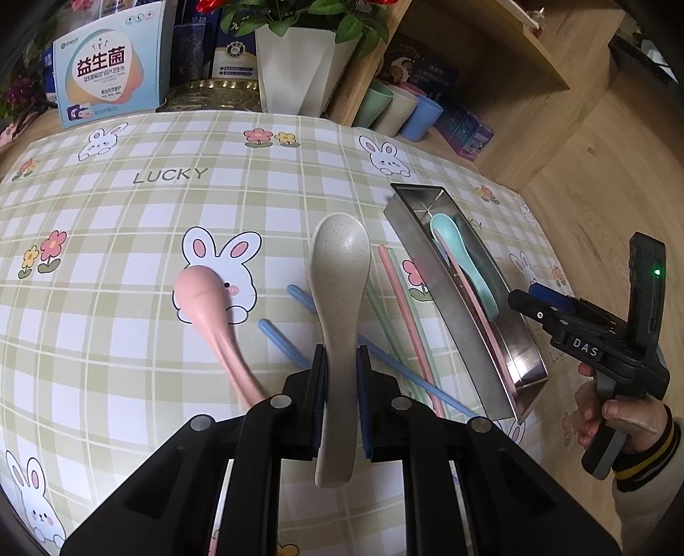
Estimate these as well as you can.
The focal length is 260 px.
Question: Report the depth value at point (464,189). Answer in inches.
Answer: about 17 in

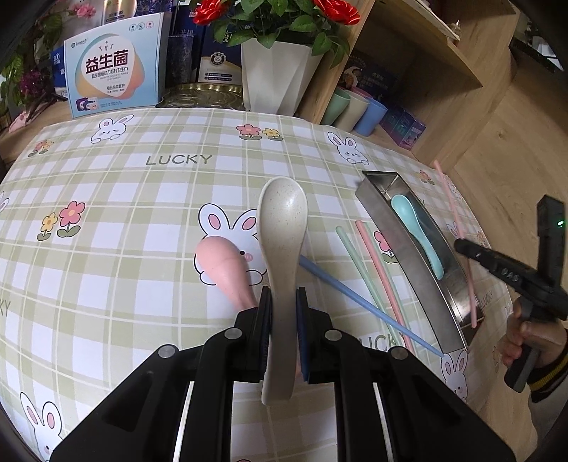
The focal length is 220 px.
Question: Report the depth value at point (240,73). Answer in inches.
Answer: about 20 in

